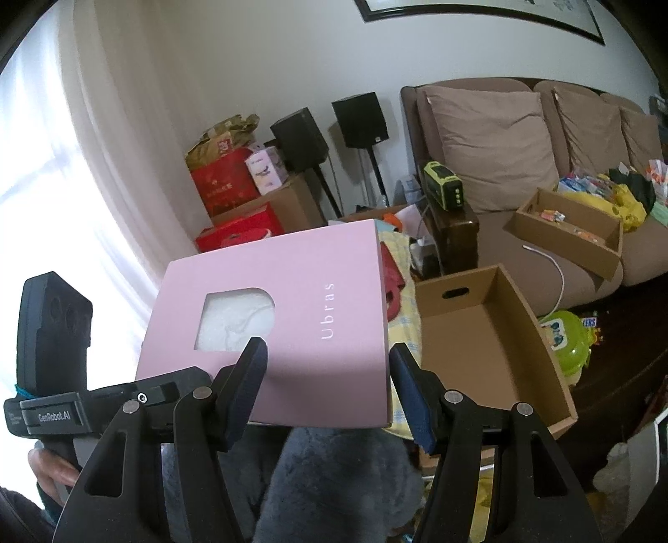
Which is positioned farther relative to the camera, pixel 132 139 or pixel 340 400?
pixel 132 139

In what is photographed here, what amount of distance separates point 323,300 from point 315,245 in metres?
0.037

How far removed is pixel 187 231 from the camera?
83.7 centimetres

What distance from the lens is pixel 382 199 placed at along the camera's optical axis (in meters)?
1.043

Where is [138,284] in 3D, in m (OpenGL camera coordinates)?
(-0.576, -0.022, -0.631)

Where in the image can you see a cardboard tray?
(568,234)

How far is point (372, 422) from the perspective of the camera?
9.6 cm

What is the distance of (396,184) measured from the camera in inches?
47.81

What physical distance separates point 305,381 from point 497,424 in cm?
8.4

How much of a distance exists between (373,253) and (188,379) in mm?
122

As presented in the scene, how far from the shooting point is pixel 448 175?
55.1 centimetres

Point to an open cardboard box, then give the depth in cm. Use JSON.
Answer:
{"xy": [539, 347], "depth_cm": 31.7}

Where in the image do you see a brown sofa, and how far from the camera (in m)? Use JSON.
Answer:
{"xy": [501, 234], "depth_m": 0.677}

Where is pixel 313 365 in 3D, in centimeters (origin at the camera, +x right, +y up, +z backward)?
(-0.7, -4.1, -11.5)

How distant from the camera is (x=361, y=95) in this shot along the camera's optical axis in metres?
0.819

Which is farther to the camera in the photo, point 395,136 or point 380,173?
point 380,173

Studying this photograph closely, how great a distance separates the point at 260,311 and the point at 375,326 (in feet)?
0.218

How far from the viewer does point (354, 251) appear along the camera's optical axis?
143 mm

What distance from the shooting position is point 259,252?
0.163 m

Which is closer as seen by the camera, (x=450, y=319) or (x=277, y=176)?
(x=450, y=319)
